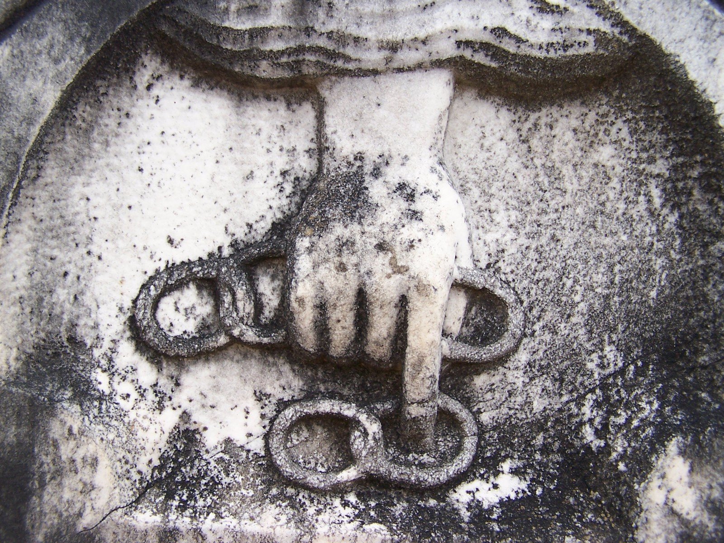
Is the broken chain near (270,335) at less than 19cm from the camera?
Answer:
no
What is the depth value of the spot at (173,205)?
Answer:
roughly 36cm
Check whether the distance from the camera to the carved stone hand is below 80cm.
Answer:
yes
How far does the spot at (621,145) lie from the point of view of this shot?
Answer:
roughly 36cm
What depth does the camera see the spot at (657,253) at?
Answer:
roughly 36cm
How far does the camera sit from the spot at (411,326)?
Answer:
roughly 33cm
